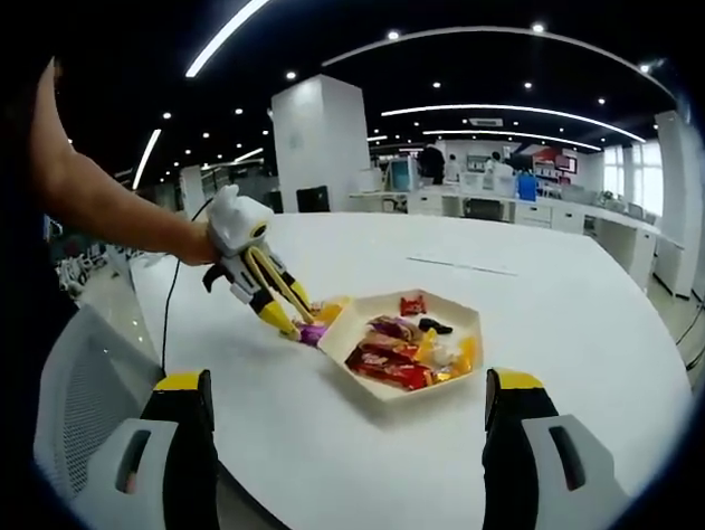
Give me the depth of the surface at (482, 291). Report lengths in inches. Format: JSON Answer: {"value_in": 16.1}
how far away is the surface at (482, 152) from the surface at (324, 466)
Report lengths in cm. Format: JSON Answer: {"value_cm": 673.9}
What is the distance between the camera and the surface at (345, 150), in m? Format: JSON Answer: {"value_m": 2.939}
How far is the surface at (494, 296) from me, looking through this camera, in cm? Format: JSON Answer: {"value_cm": 38.4}
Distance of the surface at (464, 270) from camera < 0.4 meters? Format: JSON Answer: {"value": false}
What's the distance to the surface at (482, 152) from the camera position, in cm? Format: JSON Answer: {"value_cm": 502.1}
